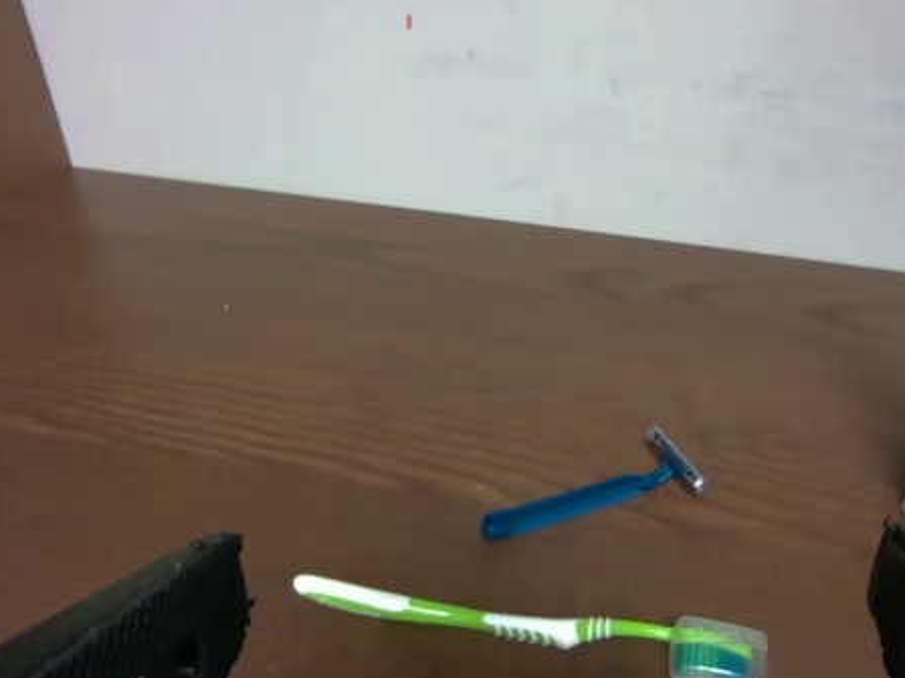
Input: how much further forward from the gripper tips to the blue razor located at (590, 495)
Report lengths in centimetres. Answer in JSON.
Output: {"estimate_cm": 18.6}
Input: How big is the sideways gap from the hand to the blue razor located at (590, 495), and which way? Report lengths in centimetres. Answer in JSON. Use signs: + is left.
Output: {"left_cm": -2.4}
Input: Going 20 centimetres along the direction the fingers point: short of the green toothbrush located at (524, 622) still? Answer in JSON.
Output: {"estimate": false}
